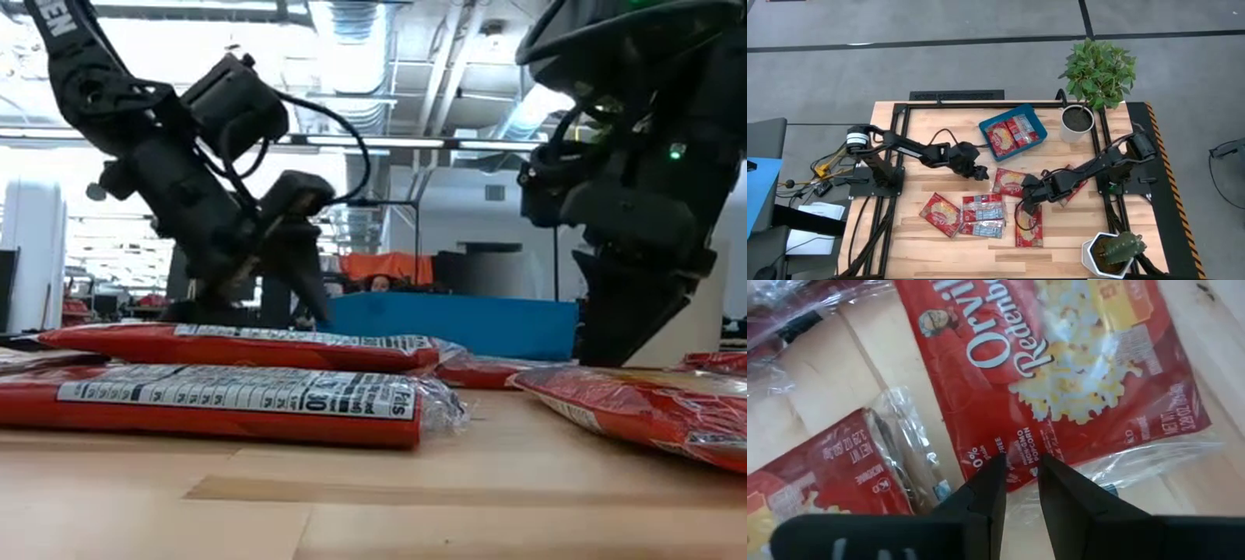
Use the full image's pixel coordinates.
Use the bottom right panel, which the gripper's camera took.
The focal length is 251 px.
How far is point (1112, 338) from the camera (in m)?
0.112
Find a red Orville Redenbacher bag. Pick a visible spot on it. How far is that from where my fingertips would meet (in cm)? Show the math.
Where the fingertips would meet: at (1022, 463), depth: about 10.9 cm
Red Orville Redenbacher bag: at (1059, 365), depth: about 11.1 cm
Forward = object depth - fingertip depth = 11.1 - 10.9 = 0.2 cm
Right of the fingertips: about 1.7 cm
Down from the fingertips: about -4.3 cm
Total distance = sqrt(forward^2 + right^2 + down^2) = sqrt(0.2^2 + 1.7^2 + (-4.3)^2) = 4.6 cm
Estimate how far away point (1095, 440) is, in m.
0.110
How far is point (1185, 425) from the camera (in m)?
0.110
